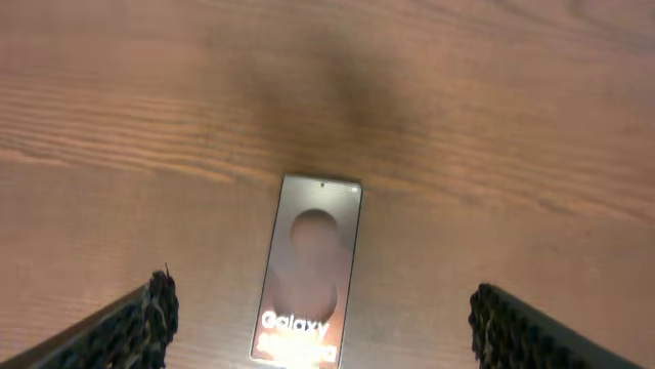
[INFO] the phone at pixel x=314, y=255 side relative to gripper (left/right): left
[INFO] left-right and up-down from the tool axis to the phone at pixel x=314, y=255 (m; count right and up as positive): -0.01, -0.12
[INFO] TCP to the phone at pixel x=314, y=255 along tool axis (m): 0.17
